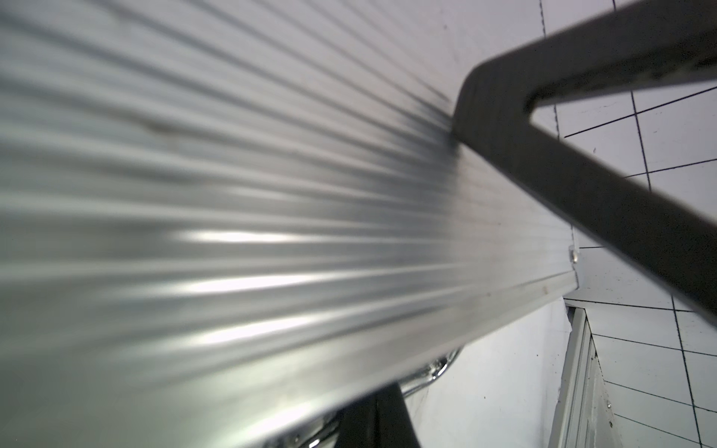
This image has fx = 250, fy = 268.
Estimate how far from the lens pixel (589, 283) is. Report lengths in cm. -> 34.3 cm
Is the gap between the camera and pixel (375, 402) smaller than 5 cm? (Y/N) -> N
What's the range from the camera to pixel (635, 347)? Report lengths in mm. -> 337 mm
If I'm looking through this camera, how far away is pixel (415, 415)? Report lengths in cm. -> 12.4 cm
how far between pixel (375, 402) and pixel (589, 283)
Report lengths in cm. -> 41.0 cm
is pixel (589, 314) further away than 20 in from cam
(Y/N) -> N
